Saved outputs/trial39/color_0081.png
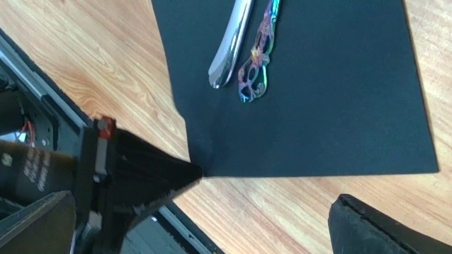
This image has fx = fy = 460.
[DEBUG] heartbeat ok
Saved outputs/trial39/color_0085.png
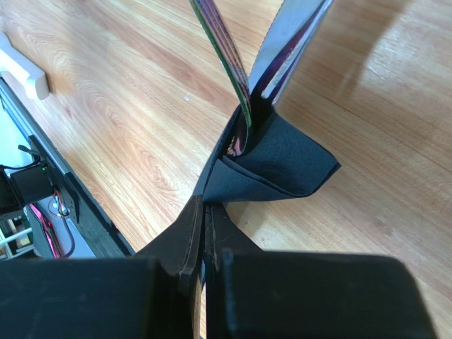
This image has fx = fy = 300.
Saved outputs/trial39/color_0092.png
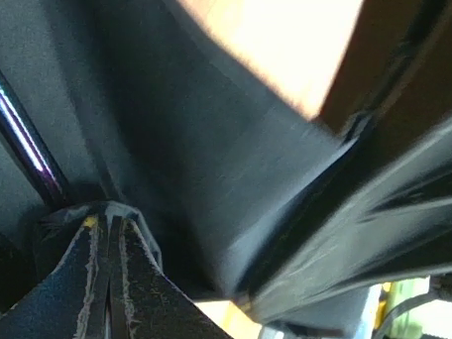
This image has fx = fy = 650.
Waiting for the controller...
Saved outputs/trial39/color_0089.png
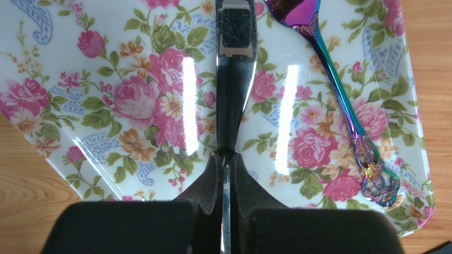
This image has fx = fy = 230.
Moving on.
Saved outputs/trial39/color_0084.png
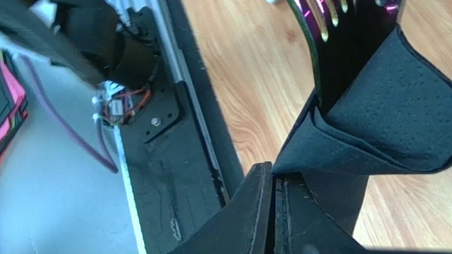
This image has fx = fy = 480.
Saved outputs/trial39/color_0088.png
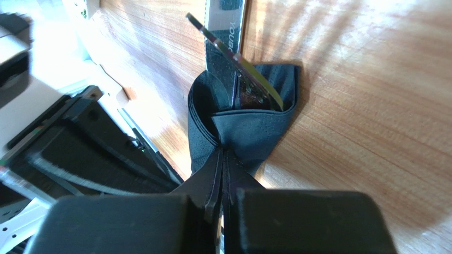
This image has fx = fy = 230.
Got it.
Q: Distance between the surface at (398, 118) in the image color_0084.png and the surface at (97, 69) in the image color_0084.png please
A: 0.480 m.
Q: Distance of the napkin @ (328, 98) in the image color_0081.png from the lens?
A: 0.275 m.
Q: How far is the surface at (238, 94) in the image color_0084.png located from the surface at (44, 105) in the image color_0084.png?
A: 0.402 m.
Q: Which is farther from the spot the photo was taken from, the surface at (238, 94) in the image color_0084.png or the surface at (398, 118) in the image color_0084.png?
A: The surface at (238, 94) in the image color_0084.png.
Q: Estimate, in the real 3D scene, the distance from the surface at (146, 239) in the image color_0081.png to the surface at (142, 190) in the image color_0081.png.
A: 0.185 m.
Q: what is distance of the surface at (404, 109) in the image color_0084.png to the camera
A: 0.118 m.
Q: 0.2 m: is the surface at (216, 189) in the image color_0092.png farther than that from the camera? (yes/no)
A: No.
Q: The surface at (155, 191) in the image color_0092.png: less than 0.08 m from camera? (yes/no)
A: No.
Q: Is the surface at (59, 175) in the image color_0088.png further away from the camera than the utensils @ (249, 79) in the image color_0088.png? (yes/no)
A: Yes.
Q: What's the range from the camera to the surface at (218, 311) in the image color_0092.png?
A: 0.280 m.
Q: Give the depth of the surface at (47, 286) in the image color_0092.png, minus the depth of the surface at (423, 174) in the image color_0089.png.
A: -0.043 m.
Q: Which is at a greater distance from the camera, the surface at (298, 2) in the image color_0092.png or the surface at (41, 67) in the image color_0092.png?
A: The surface at (298, 2) in the image color_0092.png.
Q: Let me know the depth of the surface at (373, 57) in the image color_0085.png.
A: 0.115 m.
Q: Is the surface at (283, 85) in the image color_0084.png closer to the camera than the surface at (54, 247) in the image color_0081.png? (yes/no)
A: No.
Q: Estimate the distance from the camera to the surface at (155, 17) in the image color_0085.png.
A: 0.192 m.
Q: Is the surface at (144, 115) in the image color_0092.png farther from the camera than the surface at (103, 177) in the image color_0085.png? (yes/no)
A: No.
